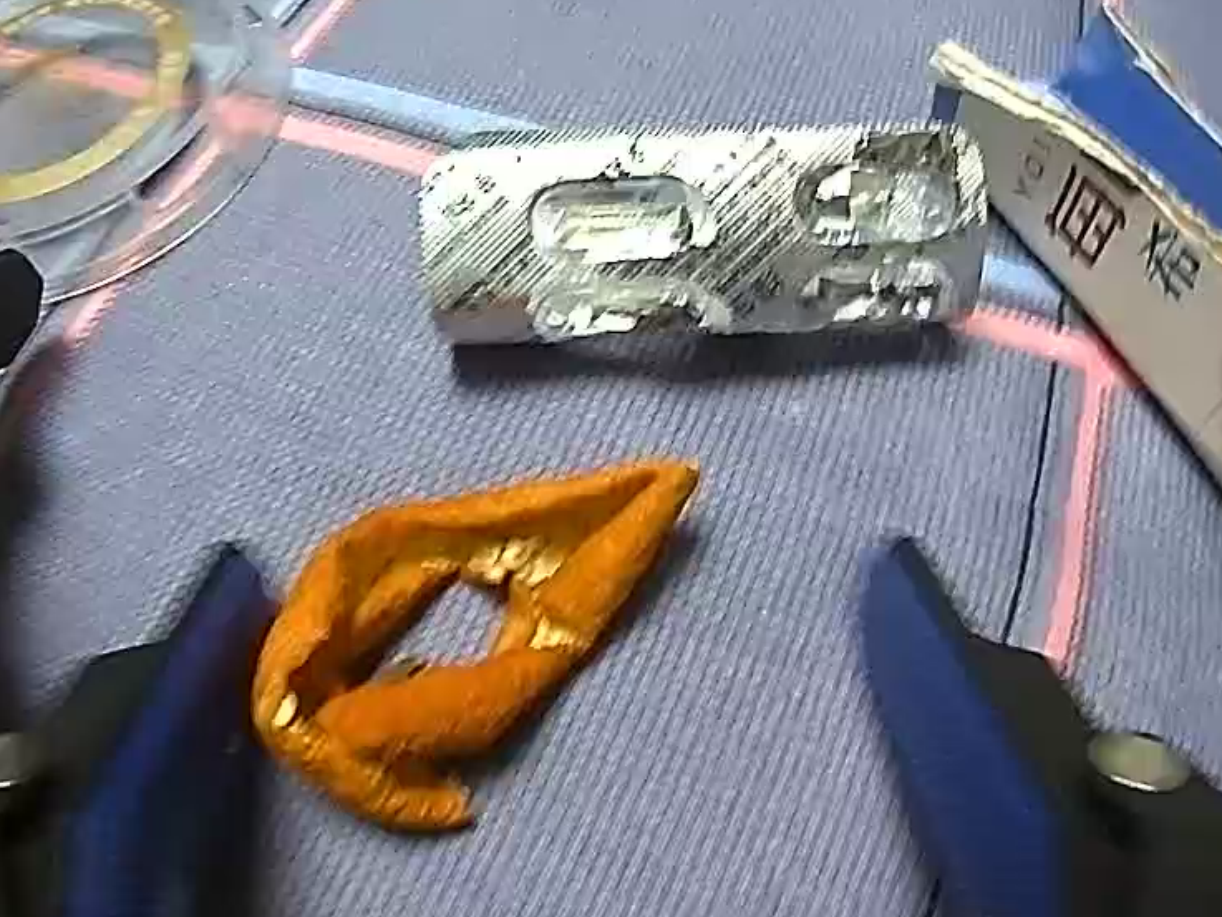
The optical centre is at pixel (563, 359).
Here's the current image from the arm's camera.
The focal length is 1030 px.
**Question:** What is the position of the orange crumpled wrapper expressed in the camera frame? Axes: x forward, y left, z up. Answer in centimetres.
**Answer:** 12.1, 1.3, -4.0

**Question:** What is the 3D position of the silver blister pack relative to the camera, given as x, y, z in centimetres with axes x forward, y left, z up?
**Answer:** 12.8, -1.7, 0.9

